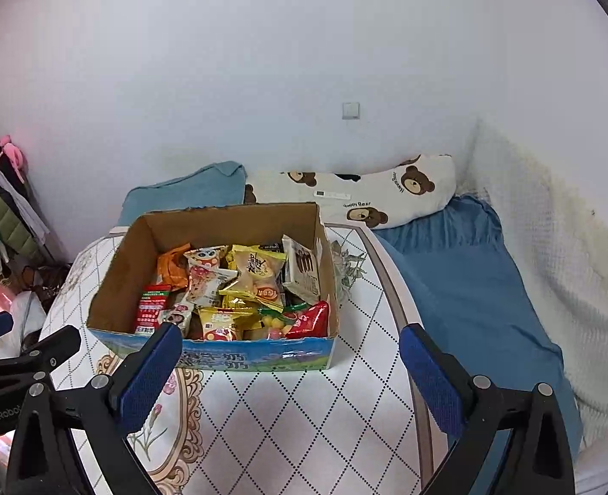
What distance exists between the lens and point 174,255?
1.432 feet

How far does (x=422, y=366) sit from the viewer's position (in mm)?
89

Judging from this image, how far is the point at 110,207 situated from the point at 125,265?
128.4cm

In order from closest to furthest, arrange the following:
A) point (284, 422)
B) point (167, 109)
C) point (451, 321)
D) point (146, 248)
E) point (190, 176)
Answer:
point (284, 422) < point (146, 248) < point (451, 321) < point (167, 109) < point (190, 176)

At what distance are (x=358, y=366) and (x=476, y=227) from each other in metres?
0.995

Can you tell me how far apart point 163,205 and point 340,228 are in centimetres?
94.9

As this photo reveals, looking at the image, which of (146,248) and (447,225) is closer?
(146,248)

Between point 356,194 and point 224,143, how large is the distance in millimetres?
655

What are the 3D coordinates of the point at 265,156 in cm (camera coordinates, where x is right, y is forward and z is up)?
(-17.9, 119.9, 43.5)

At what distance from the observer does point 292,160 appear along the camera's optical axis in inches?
48.16

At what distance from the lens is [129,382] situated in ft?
0.211

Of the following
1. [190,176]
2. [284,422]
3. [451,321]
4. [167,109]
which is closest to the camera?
[284,422]

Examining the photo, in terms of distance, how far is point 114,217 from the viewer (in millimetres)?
1333

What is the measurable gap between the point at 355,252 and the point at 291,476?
41.0 centimetres

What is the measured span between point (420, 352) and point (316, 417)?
27.2 centimetres

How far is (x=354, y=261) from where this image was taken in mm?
500

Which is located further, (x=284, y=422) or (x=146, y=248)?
(x=146, y=248)

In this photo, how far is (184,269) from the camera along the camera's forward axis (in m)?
0.433

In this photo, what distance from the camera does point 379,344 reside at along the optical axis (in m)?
0.362

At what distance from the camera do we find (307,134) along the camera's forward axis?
1.136 m

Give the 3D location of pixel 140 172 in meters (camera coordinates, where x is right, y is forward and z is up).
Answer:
(-0.866, 1.172, 0.400)

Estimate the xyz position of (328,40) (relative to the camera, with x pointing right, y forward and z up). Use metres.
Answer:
(0.113, 0.840, 0.846)

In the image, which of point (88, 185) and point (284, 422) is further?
point (88, 185)
